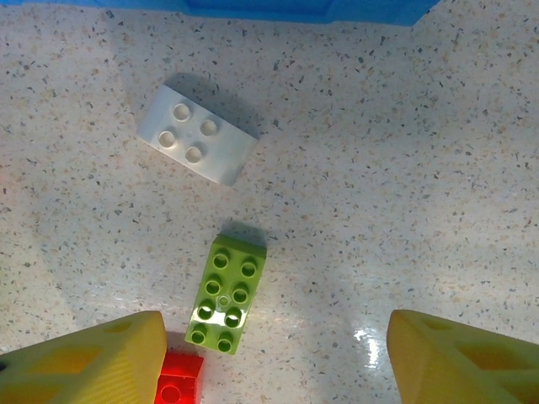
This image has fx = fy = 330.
max dimension of the lime green two-by-four brick located at [226, 292] (mm) ... 65
true width of the white two-by-two brick located at [199, 146] (mm) ... 31
depth reading for the lime green two-by-four brick located at [226, 292] (mm) ... 187
width across the lime green two-by-four brick located at [226, 292] (mm) ... 31
